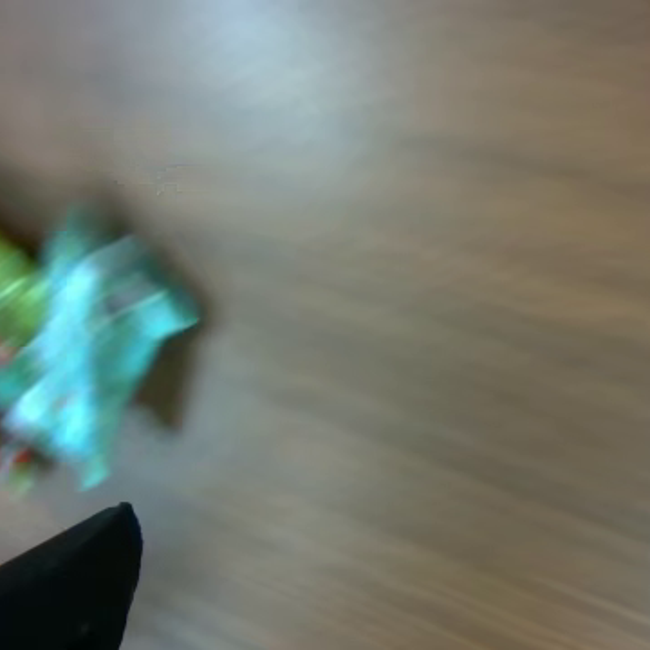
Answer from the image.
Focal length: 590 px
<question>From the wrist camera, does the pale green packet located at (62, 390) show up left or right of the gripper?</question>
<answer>Left</answer>
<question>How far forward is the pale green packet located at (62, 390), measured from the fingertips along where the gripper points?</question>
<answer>0.18m</answer>
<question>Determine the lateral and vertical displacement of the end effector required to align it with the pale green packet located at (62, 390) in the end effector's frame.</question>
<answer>Left 0.17m; down 0.08m</answer>
